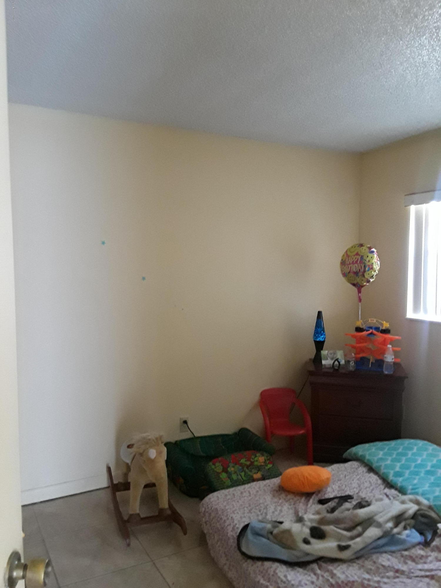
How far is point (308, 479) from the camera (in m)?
2.663
